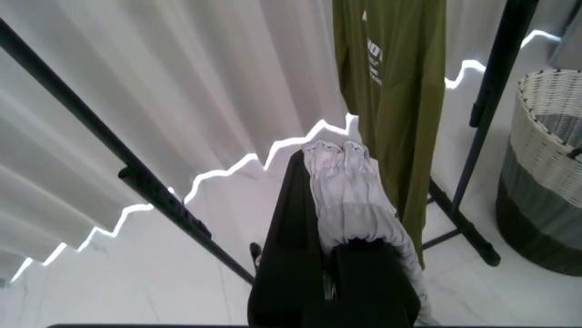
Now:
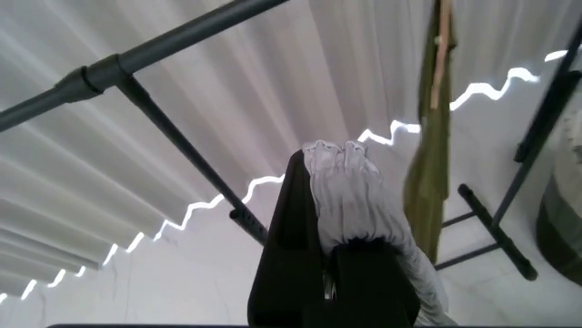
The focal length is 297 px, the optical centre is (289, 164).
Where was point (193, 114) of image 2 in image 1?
[117, 90]
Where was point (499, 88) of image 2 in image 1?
[454, 79]
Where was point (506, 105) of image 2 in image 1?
[462, 93]
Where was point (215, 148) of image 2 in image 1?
[148, 136]
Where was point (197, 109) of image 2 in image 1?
[122, 85]
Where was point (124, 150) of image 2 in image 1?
[31, 133]
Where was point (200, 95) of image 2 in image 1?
[124, 66]
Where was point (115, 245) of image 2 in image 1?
[28, 258]
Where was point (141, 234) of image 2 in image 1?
[63, 245]
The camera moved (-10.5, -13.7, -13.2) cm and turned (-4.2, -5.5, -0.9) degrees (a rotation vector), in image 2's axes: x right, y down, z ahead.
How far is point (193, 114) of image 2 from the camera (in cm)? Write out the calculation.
Same point in image 1: (117, 90)
Lens distortion: small
With the camera's turn undone = (117, 90) rotated by (4.2, 5.5, 0.9) degrees = (151, 68)
Parallax in y = 68 - 114 = -46 px
Pixels from centre = 68 - 164 = -96 px
Depth = (focal length · move down - pixels from centre · move ahead) / parallax = (297 · (-13.7) - (-96) · (-13.2)) / (-46) = (-4068.9 - 1267.2) / (-46) = -5336.1 / (-46) = 116.0 cm
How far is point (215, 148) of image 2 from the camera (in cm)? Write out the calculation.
Same point in image 1: (148, 136)
Lens distortion: small
With the camera's turn undone = (148, 136) rotated by (4.2, 5.5, 0.9) degrees = (181, 113)
Parallax in y = 113 - 148 = -35 px
Pixels from centre = 113 - 164 = -51 px
Depth = (focal length · move down - pixels from centre · move ahead) / parallax = (297 · (-13.7) - (-51) · (-13.2)) / (-35) = (-4068.9 - 673.2) / (-35) = -4742.1 / (-35) = 135.5 cm
